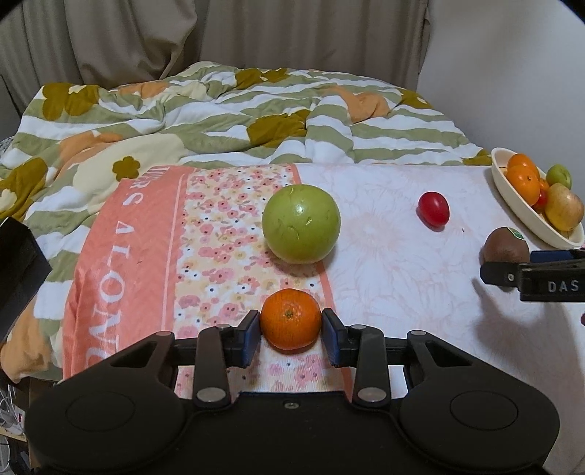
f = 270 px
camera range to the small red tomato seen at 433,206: 23 centimetres
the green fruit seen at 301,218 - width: 5 centimetres
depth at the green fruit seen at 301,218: 17 centimetres
